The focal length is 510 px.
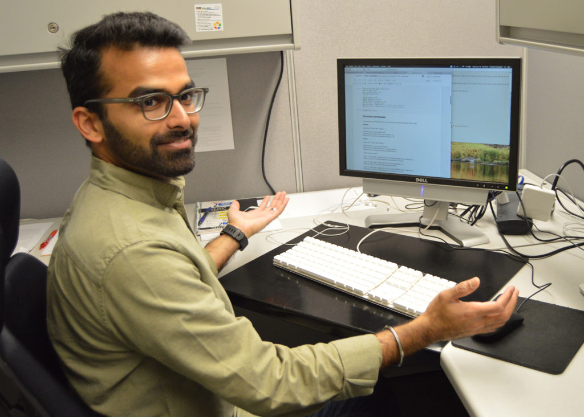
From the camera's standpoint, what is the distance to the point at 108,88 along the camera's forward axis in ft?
2.74

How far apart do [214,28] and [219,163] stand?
1.58 feet

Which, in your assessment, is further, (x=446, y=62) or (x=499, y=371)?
(x=446, y=62)

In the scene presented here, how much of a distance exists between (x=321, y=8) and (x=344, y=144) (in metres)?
0.45

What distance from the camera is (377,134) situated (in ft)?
4.26

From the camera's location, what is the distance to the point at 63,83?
58.6 inches

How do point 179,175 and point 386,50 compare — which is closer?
point 179,175

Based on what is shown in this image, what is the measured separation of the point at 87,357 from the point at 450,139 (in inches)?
35.4

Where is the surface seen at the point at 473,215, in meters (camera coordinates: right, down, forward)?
(0.48, 0.02, 1.35)

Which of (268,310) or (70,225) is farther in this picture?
(268,310)

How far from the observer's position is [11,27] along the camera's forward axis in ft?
3.88

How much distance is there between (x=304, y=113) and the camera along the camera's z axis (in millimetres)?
1602

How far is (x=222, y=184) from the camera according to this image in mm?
1645

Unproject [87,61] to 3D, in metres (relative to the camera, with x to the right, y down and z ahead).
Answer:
(-0.33, -0.24, 0.84)

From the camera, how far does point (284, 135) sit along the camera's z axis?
162 cm

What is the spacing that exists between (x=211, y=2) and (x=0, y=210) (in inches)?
28.5

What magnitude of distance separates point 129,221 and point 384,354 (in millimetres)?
452

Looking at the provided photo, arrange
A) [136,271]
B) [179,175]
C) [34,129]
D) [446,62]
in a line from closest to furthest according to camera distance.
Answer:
1. [136,271]
2. [179,175]
3. [446,62]
4. [34,129]

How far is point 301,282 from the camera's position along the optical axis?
1.08 meters

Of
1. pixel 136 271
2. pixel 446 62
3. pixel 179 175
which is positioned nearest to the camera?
pixel 136 271

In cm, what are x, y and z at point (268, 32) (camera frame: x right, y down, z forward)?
(-6, -43, 126)

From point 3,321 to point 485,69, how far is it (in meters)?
1.02

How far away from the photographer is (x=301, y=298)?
1.01m
